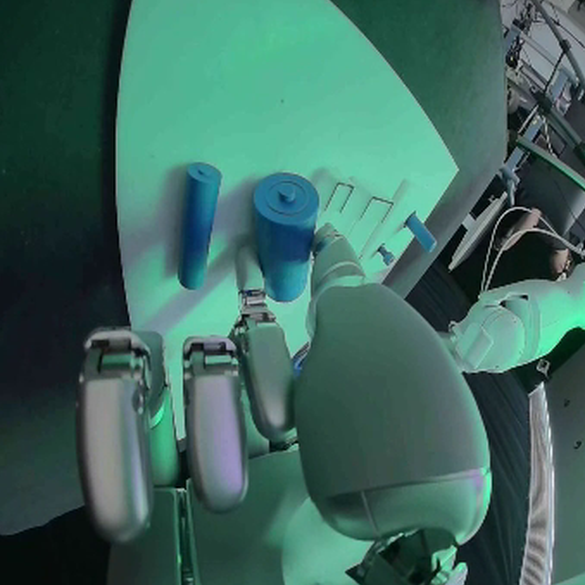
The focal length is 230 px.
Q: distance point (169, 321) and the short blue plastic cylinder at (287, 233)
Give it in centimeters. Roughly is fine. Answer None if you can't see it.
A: Close to 9 centimetres.
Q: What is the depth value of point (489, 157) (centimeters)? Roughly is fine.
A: Looks like 35 centimetres.
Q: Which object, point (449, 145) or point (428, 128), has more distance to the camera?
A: The more distant is point (449, 145).
